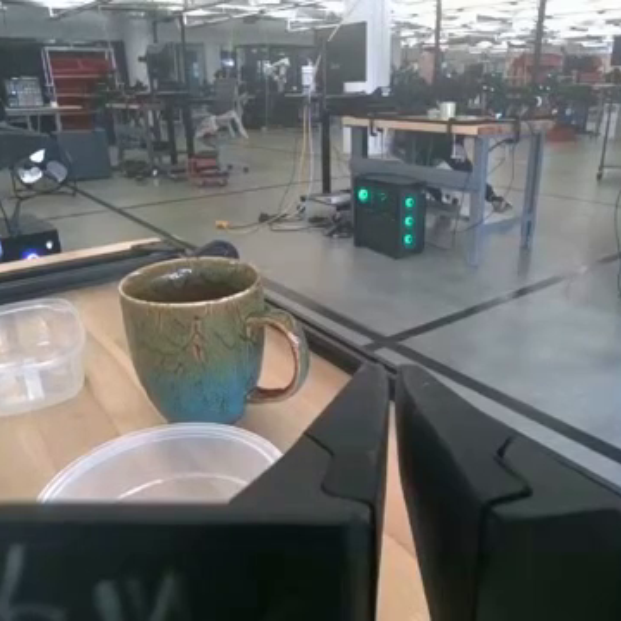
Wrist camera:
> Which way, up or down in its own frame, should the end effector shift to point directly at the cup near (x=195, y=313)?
down
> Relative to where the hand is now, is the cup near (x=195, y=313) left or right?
left
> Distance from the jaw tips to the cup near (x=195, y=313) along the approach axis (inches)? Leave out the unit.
9.5
